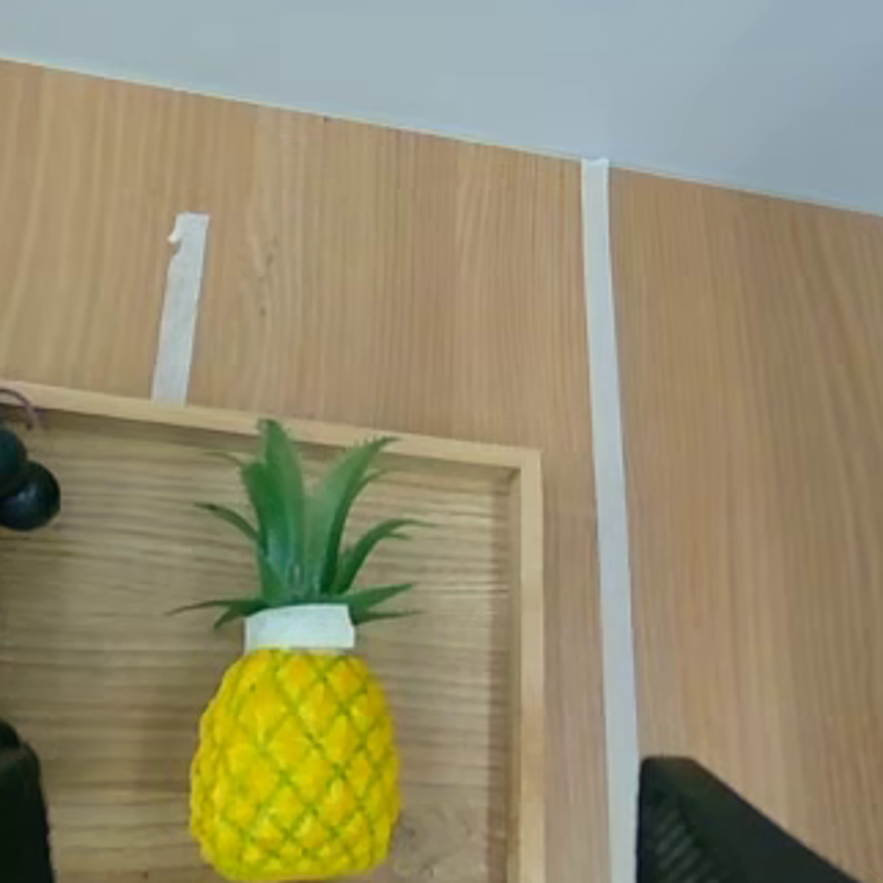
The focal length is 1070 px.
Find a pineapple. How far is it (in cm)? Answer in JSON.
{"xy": [294, 763], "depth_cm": 27.7}
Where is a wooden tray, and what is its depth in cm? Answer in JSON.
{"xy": [105, 675], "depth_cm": 32.9}
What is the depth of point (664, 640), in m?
0.389
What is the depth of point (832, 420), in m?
0.443
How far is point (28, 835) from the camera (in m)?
0.111
